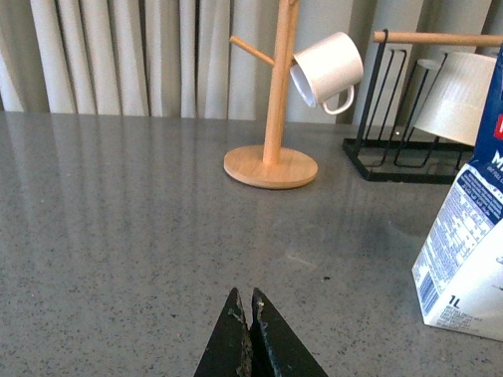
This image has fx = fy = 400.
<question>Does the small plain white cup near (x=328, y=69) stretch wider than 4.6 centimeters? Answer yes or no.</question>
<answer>Yes.</answer>
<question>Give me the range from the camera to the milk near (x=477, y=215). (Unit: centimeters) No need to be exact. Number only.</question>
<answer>27</answer>
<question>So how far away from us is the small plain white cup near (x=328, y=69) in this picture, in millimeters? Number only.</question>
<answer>463</answer>
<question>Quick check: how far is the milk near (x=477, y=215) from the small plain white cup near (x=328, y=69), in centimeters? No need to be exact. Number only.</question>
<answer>26</answer>
